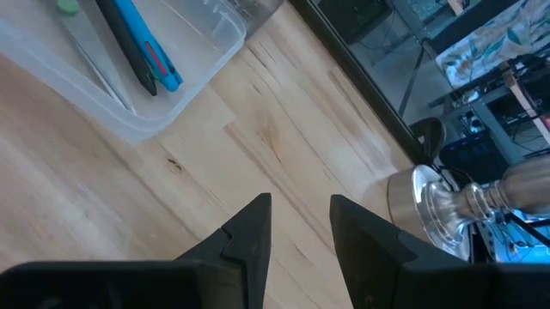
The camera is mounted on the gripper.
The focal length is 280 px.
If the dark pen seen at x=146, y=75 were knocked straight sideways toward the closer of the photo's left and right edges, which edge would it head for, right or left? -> Left
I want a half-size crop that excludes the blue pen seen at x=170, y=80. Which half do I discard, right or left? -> Left
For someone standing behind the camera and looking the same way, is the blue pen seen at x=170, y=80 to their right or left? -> Left
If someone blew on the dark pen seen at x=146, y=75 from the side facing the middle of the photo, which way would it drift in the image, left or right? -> Left
